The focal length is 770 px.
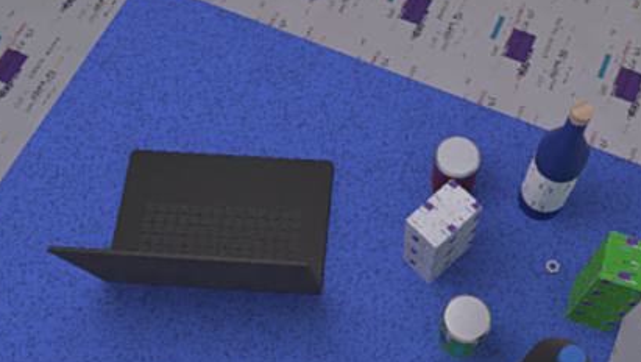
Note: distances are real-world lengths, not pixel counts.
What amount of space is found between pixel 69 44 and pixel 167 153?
144.8 centimetres

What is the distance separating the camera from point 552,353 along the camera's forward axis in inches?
35.82

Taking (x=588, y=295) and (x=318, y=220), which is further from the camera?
(x=318, y=220)

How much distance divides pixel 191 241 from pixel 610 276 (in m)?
0.672

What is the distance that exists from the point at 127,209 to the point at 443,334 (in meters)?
0.575

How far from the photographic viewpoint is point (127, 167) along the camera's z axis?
1379 millimetres

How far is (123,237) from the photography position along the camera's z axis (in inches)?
51.50

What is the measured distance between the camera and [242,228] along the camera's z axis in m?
1.300

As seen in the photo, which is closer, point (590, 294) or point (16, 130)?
point (590, 294)

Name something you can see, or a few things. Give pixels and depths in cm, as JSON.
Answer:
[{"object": "can", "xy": [456, 164], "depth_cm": 121.5}, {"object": "laptop", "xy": [217, 223], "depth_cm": 130.6}]

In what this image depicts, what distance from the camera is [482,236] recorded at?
1276 mm

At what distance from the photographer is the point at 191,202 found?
1.328 meters

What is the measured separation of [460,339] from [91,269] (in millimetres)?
561

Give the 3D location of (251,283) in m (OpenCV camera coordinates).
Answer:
(-0.105, 0.158, 1.193)

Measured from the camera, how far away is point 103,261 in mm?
1113

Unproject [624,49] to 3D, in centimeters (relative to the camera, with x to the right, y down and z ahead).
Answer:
(100.6, -43.7, 250.0)

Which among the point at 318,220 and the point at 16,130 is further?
the point at 16,130

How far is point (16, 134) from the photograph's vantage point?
2.511 metres
